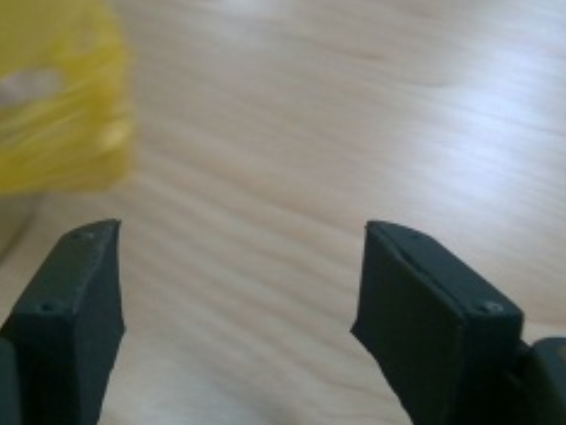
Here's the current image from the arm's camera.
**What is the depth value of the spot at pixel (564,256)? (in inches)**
7.5 in

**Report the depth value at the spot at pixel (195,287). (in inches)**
6.0 in

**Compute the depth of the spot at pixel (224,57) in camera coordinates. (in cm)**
23.7 cm

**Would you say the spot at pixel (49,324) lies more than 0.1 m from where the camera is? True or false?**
False

